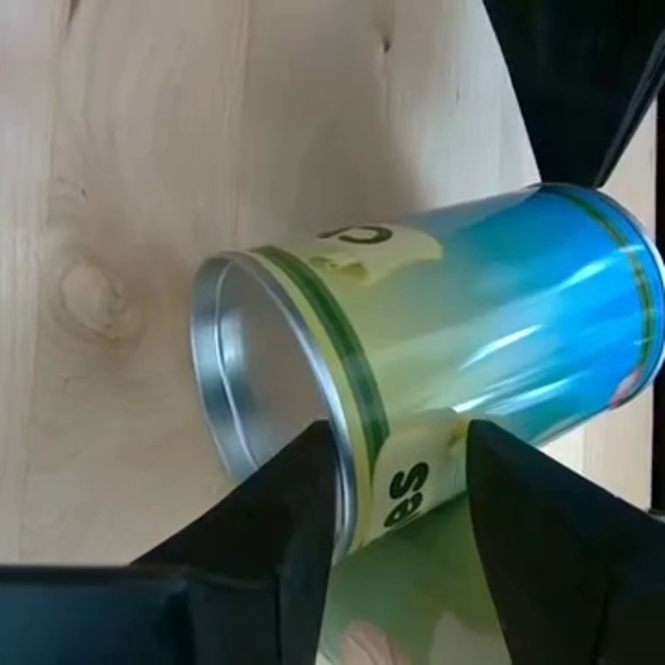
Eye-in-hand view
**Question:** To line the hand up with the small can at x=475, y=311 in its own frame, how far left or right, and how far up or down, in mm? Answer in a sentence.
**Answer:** The in-plane displacement from the gripper axis to the small can at x=475, y=311 amounts to 15 mm right and 21 mm up.

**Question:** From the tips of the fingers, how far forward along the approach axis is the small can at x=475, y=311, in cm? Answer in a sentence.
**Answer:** Along the gripper's pointing direction, the small can at x=475, y=311 lies ahead of the fingertips by 1.3 cm.

